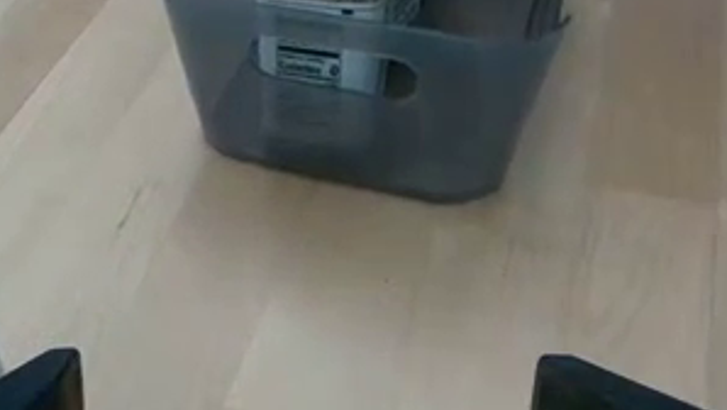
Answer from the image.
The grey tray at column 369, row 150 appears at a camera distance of 29.4 cm.
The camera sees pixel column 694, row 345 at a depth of 27.7 cm.
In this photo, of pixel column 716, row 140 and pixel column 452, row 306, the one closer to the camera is pixel column 452, row 306.
